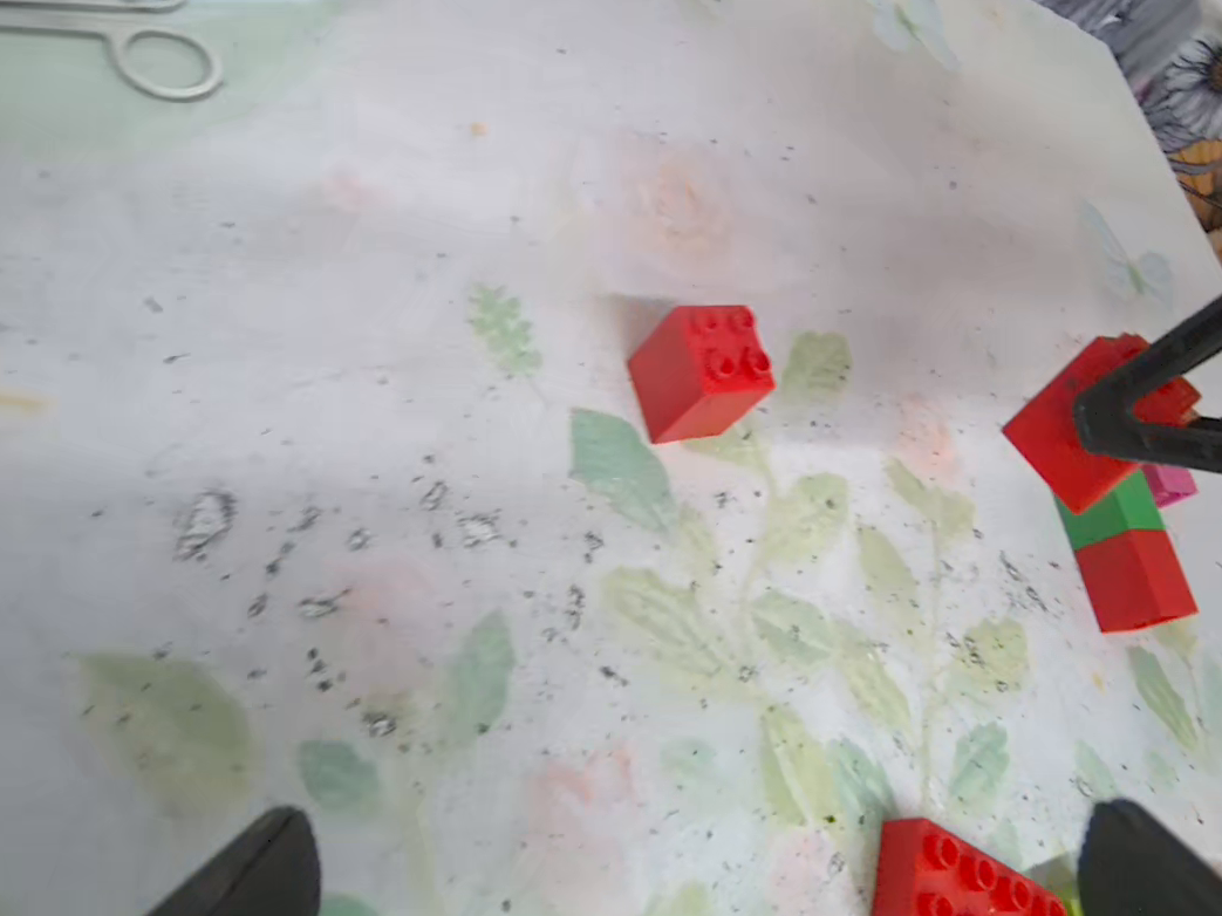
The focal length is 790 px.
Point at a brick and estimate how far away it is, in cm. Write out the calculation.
Pixel: (700, 364)
Edges: (635, 390), (763, 350)
Apparent span = √((763 − 635)² + (390 − 350)²) = 134 px
True span ≈ 4.8 cm
Distance from the camera = focal length × true span / apparent span = 790 × 4.8 / 134 = 28.3 cm
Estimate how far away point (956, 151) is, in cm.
51.2
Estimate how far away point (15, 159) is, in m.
0.21
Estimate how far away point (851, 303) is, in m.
0.38
